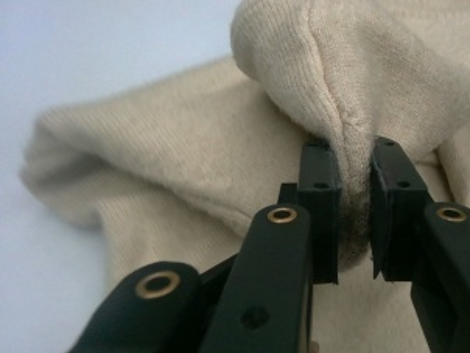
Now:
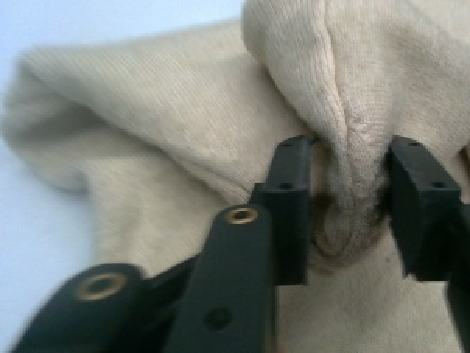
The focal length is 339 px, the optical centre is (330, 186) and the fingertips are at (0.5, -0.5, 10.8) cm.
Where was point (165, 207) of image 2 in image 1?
[168, 238]
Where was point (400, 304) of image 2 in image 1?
[380, 315]
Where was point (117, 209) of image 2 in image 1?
[125, 241]
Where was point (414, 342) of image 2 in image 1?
[392, 350]
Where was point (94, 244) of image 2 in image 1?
[106, 274]
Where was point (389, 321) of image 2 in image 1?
[370, 331]
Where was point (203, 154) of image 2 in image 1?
[200, 186]
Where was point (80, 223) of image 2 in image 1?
[93, 255]
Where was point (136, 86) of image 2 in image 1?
[136, 132]
